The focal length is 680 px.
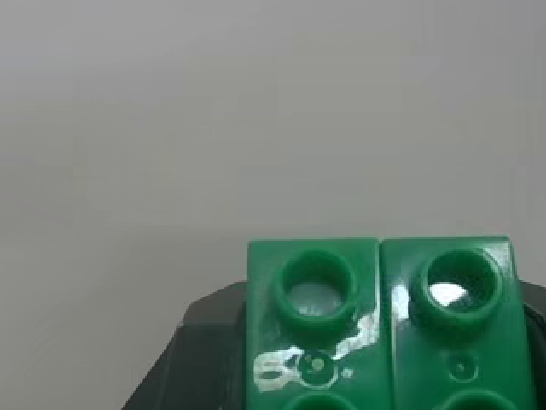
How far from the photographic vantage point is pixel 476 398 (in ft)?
0.231

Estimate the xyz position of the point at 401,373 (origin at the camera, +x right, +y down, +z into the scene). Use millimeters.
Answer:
(15, 19, 75)

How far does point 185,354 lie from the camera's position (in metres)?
0.075

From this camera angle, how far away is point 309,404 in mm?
72

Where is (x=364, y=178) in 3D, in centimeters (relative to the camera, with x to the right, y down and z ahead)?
(1.7, -0.5, 12.3)

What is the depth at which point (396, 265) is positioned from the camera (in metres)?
0.082

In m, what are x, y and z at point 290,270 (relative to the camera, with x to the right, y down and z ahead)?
(0.002, 0.008, 0.082)

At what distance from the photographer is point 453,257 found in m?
0.080

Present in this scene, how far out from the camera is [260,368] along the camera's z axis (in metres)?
0.077

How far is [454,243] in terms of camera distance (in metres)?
0.081

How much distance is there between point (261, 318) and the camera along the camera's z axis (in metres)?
0.080

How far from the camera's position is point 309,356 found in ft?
0.253
